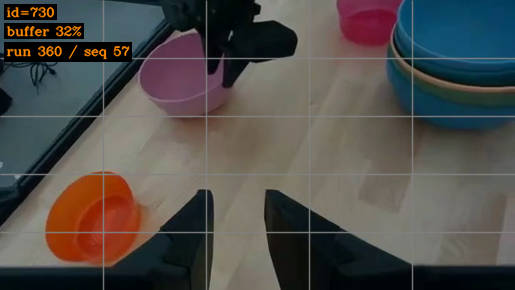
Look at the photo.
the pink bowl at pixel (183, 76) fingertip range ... 17 inches.
